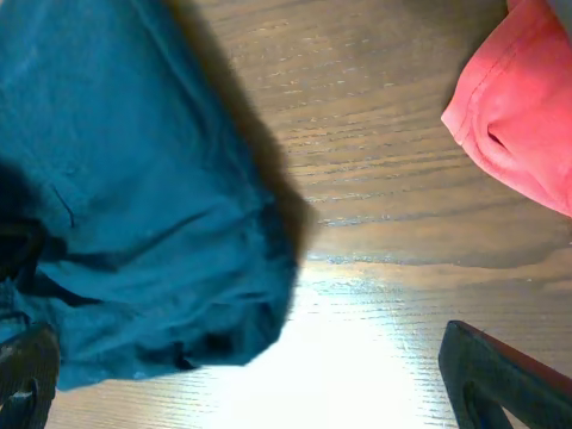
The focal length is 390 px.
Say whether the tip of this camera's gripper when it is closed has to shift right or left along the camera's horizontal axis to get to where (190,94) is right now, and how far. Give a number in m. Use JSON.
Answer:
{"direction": "left", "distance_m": 0.057}

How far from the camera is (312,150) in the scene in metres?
0.268

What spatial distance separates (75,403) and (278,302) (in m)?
0.224

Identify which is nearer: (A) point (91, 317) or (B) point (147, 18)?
(B) point (147, 18)

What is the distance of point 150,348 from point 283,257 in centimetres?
13.6

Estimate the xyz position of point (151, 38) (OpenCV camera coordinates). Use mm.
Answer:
(-95, -125, 264)

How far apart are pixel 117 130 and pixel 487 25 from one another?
25.4cm

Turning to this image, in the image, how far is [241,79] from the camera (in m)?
0.272

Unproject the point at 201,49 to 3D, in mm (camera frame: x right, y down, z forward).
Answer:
(-62, -121, 276)

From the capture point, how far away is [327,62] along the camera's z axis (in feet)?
0.850

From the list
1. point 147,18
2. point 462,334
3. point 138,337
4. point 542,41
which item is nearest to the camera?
point 462,334

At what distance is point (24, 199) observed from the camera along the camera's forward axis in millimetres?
314

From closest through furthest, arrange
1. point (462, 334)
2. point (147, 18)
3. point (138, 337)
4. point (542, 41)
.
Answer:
point (462, 334)
point (542, 41)
point (147, 18)
point (138, 337)

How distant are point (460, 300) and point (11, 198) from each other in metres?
0.364

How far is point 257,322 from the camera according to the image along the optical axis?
27.9 centimetres

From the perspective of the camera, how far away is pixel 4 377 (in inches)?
2.77

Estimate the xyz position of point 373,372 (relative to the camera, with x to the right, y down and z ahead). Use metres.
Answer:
(0.060, 0.109, 0.274)

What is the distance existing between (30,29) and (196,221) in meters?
0.206

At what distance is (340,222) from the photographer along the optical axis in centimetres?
26.9

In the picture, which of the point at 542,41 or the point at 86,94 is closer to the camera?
the point at 542,41

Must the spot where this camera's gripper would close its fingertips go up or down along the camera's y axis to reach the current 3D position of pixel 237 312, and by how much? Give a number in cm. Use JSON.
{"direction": "down", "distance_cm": 3.8}

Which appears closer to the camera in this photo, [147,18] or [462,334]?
[462,334]

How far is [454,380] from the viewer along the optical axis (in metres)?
0.093

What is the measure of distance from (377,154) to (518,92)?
83 millimetres

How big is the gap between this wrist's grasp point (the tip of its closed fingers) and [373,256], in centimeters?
18.5

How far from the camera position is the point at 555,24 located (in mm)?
221

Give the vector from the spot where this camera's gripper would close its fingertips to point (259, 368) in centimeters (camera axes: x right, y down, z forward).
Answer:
(-1.1, 8.2, 19.8)
